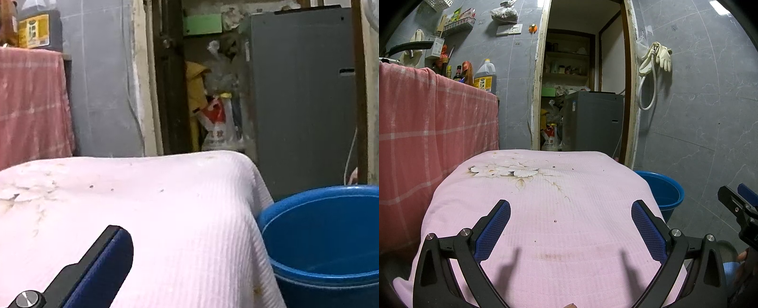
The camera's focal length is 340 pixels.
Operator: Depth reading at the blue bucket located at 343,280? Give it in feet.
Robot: 1.0
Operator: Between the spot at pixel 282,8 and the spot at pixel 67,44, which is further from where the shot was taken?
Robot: spot at pixel 282,8
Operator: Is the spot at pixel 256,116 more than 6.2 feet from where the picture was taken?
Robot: no
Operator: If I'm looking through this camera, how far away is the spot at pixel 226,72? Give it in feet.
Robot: 6.3
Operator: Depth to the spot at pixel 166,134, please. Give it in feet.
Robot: 3.8
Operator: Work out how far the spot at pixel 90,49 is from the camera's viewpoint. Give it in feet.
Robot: 3.2
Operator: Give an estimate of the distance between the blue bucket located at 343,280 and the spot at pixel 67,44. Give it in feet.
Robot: 3.2
